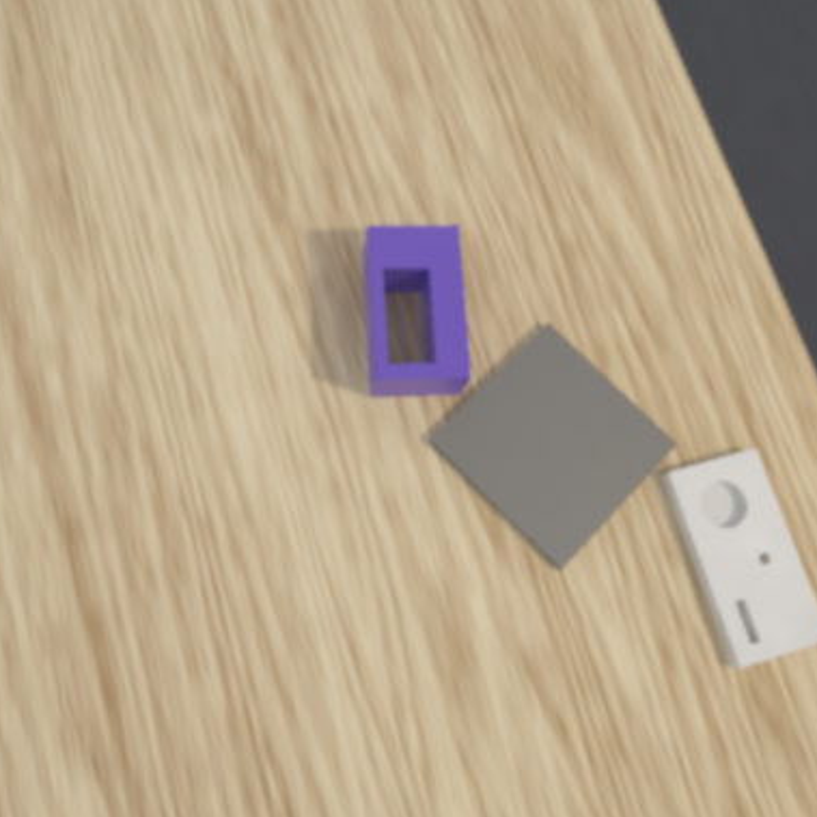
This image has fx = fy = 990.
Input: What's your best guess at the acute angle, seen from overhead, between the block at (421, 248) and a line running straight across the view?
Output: Approximately 87 deg
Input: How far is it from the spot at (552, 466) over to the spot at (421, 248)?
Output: Approximately 5 inches
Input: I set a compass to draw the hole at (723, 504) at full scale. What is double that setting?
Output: Approximately 1 inch
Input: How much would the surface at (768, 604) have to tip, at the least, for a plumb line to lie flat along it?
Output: Approximately 90 deg
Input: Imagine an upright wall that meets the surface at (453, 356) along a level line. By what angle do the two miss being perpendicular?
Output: Approximately 0 deg
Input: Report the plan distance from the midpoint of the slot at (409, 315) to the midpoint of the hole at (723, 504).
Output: Approximately 7 inches
